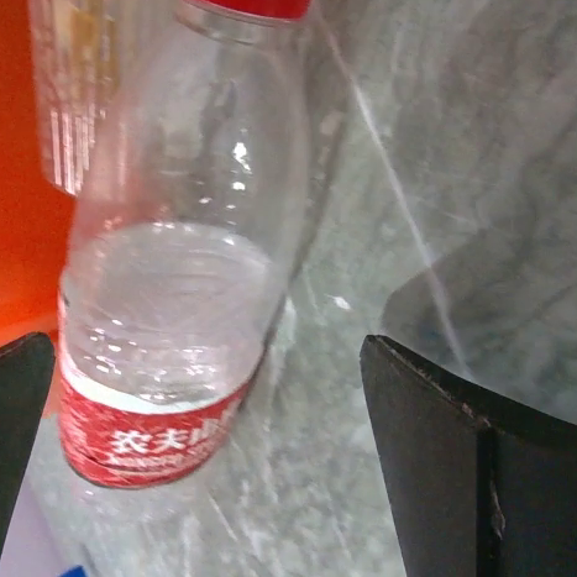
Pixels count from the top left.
The distance separating the bottle at column 194, row 190 from the fingertips is 1.7 inches.
